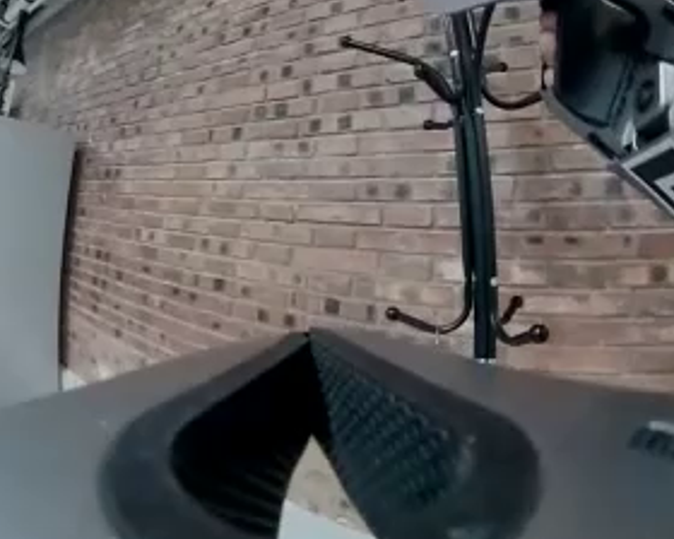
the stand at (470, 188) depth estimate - 528 millimeters
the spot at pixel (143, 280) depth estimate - 1285 millimeters
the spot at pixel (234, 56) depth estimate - 1039 millimeters
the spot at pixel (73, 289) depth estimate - 1520 millimeters
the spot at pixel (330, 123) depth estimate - 920 millimeters
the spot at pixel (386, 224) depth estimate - 889 millimeters
